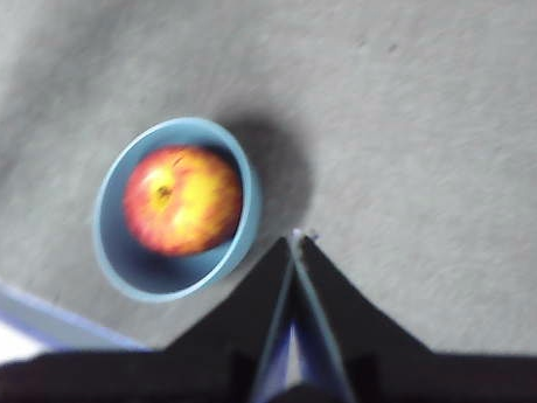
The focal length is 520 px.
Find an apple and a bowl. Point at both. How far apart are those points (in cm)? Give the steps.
Apple: pixel (182, 195), depth ≈ 33.7 cm
Bowl: pixel (145, 275), depth ≈ 35.6 cm
Offset across the image ≈ 6.2 cm
Depth offset = 35.6 - 33.7 = 1.9 cm
Total distance = sqrt(offset across the image^2 + depth offset^2) = sqrt(6.2^2 + 1.9^2) = 6.5 cm
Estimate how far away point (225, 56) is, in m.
0.438
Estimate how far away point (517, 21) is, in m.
0.350
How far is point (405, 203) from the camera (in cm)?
34.4
